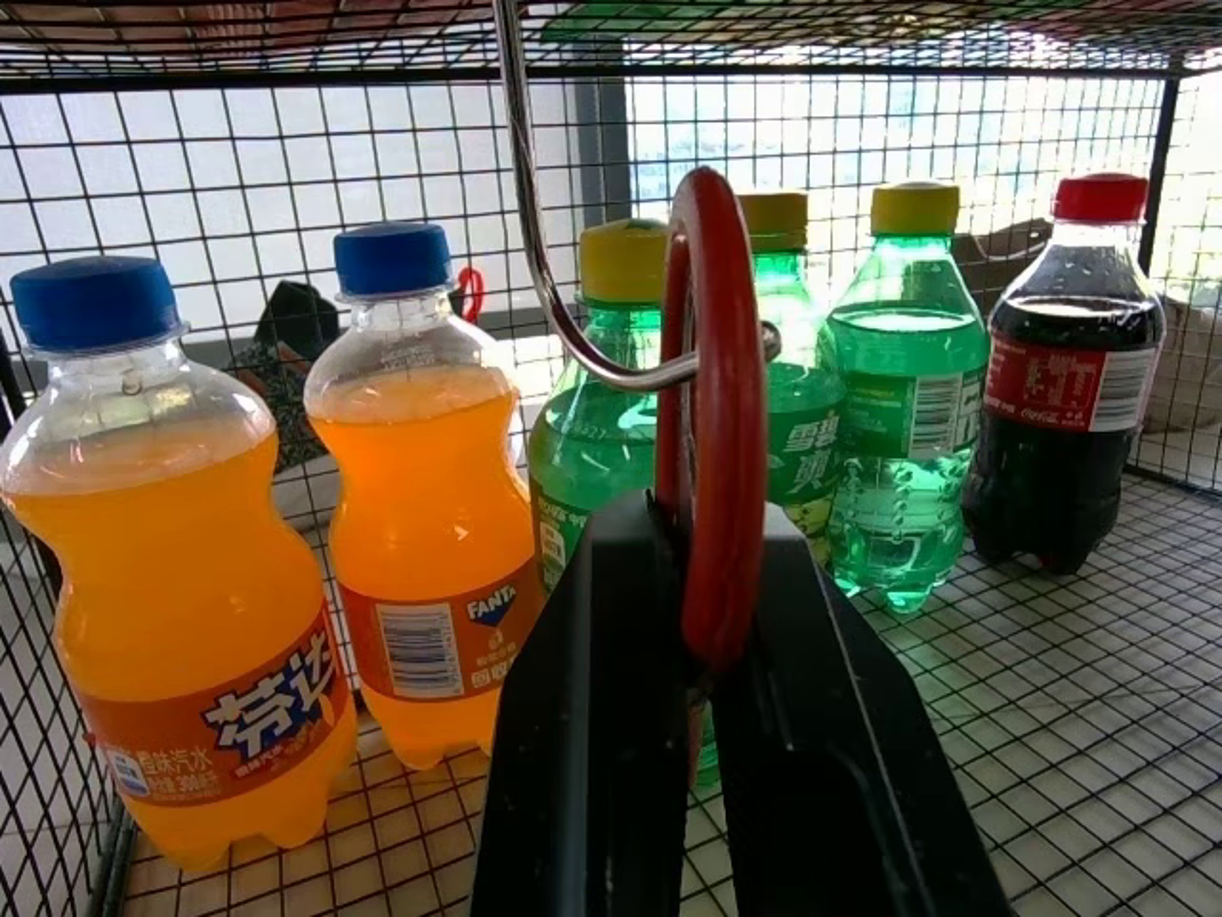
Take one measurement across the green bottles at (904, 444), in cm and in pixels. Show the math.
Physical size ≈ 16.2 cm
Endpoints: (904, 184), (904, 612)
Apparent size = 612 − 184 = 428 px
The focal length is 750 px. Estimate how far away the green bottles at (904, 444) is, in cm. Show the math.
Depth = focal length × physical size / apparent size = 750 × 16.2 / 428 = 28.4 cm
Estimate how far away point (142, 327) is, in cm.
16.3
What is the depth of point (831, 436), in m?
0.245
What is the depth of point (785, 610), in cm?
6.8
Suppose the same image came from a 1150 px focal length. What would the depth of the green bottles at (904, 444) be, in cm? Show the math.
Depth = focal length × physical size / apparent size = 1150 × 16.2 / 428 = 43.5 cm
